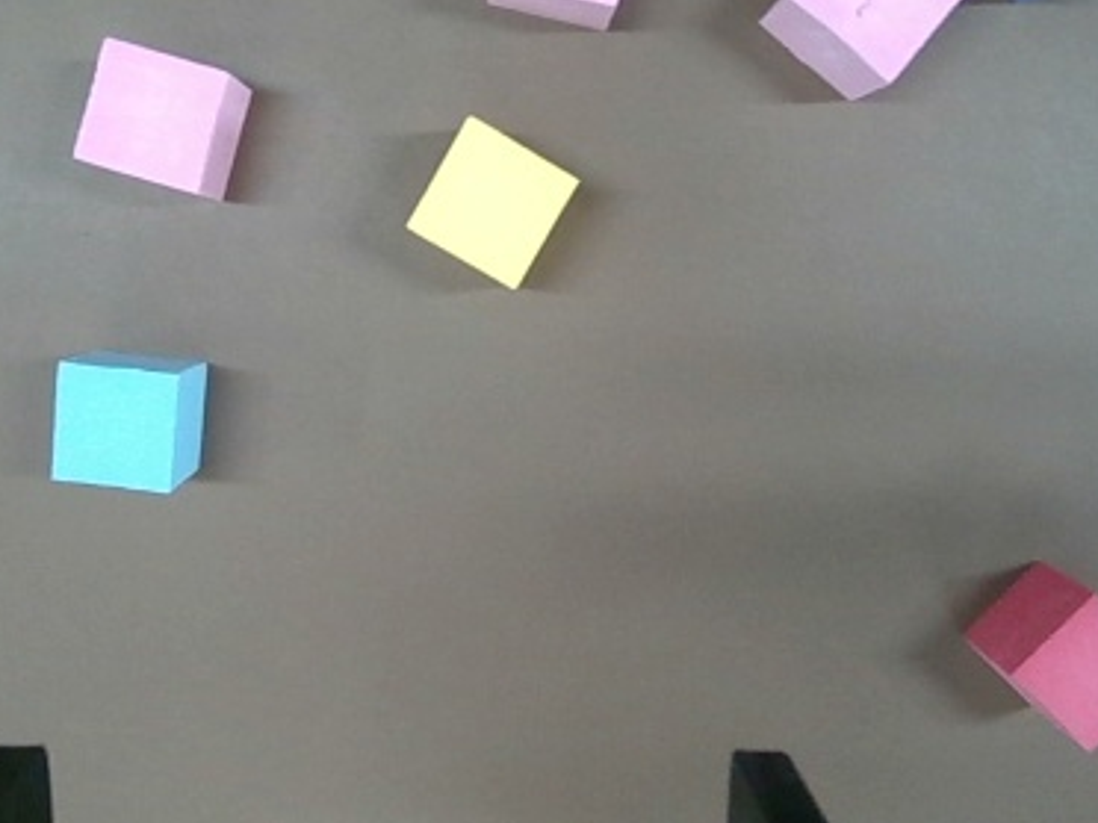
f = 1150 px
With respect to the pale yellow block near (494, 202), the pink cube near (1058, 644) is positioned to the right in the frame.
Toward the pale yellow block near (494, 202), the pink cube near (1058, 644) must move in the image in this vertical direction: up.
